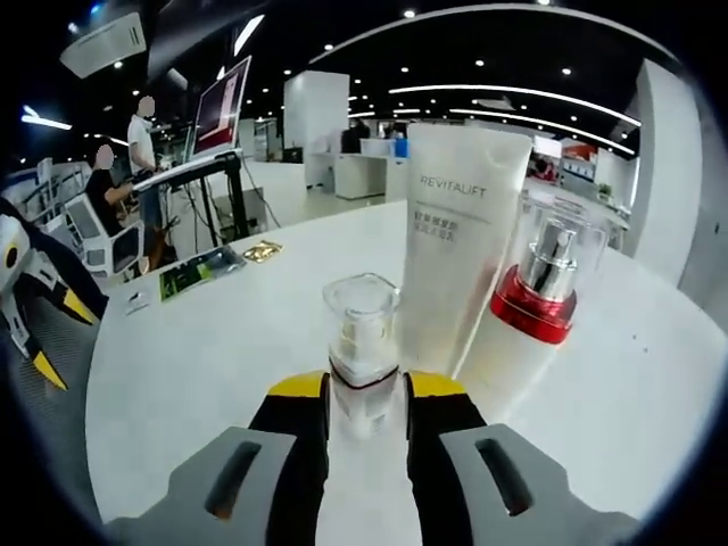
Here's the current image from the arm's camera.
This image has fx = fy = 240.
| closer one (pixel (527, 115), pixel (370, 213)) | pixel (370, 213) |
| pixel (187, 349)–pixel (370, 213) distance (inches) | 20.2 |
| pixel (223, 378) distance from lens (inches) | 7.0 |
